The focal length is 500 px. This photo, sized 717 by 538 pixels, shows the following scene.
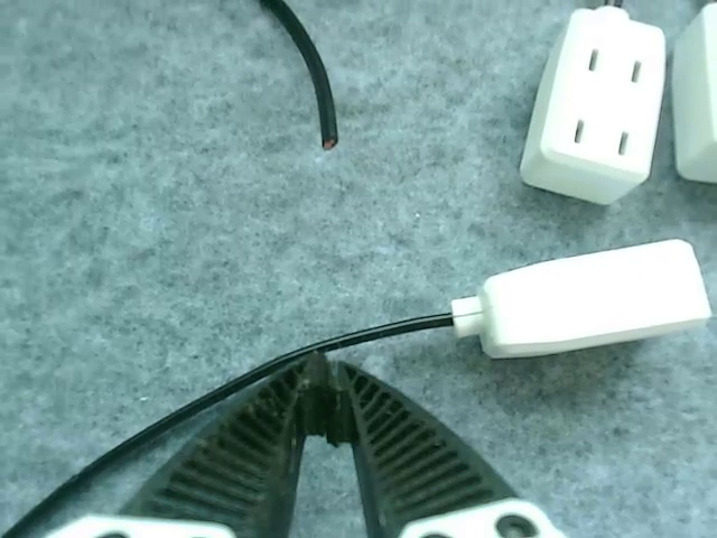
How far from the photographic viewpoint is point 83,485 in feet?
0.45

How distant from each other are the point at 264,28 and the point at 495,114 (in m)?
0.08

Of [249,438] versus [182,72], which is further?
[182,72]

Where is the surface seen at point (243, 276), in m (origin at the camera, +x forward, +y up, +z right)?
(0.146, -0.002, -0.037)

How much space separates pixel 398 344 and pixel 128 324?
7.7 centimetres

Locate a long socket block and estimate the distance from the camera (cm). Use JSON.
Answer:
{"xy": [594, 296], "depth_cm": 12.0}

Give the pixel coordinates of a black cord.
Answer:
(381,332)

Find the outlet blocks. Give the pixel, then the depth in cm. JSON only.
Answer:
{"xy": [594, 107], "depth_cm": 13.4}

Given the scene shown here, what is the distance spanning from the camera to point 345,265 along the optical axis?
147mm

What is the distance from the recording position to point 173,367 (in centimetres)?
14.2

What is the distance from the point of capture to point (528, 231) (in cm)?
14.8

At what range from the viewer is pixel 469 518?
0.07m

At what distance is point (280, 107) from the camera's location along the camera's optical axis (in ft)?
0.52

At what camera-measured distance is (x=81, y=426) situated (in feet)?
0.46

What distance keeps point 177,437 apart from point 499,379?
9.0cm

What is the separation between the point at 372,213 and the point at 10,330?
11.0cm

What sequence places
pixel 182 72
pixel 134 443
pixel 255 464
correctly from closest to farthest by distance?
pixel 255 464
pixel 134 443
pixel 182 72

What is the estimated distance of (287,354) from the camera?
0.14 m

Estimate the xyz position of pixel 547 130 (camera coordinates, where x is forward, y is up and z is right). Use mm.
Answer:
(135, 37, 47)

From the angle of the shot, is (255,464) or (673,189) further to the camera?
(673,189)
